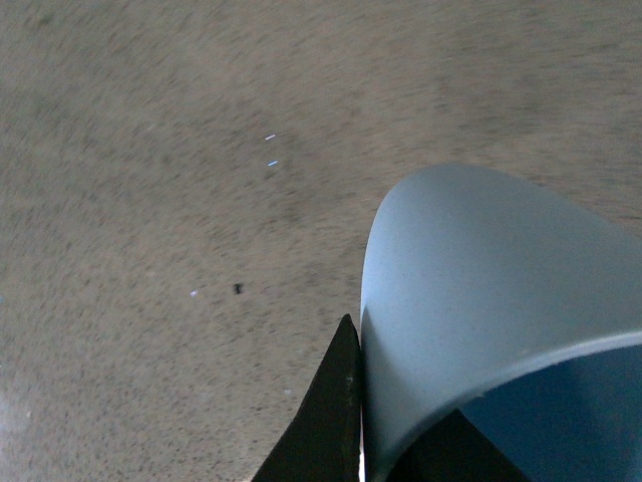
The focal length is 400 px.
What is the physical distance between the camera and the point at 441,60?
0.245 meters

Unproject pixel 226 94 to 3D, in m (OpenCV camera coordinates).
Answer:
(-0.064, -0.103, 0.271)

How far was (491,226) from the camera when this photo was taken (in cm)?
8.6

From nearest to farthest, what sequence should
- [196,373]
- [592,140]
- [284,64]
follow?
[592,140], [284,64], [196,373]

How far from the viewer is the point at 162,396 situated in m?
0.289

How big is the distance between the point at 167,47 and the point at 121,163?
0.286ft

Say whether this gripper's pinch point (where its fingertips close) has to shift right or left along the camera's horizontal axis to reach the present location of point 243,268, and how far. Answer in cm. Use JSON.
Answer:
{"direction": "left", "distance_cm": 6.1}

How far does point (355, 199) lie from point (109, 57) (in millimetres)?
206

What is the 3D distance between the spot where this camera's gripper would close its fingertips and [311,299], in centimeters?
16.5

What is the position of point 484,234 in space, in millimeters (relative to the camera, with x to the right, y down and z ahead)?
(34, -3, 84)

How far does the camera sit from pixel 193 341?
0.927 feet

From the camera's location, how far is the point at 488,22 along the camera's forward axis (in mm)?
240

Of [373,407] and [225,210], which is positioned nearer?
[373,407]

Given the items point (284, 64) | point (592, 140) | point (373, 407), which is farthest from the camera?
point (284, 64)

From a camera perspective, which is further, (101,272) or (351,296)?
(101,272)

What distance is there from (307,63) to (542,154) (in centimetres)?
15.6

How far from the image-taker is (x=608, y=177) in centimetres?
23.1

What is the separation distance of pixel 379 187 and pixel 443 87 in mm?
72

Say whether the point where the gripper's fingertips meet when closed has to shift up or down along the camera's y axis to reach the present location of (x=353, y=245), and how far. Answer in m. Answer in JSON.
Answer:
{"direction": "up", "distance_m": 0.022}

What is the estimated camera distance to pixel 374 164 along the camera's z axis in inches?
10.03

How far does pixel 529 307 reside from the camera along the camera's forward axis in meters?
0.062

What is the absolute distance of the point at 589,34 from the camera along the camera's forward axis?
230 mm

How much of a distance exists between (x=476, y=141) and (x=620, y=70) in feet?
0.284

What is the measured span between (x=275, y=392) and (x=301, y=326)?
50 millimetres

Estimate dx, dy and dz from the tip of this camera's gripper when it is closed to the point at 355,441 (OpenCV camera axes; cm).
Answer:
(-0.3, 0.9, -3.9)

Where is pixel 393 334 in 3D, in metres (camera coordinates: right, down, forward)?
(0.014, 0.017, 0.077)

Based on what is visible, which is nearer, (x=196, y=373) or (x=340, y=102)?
(x=340, y=102)
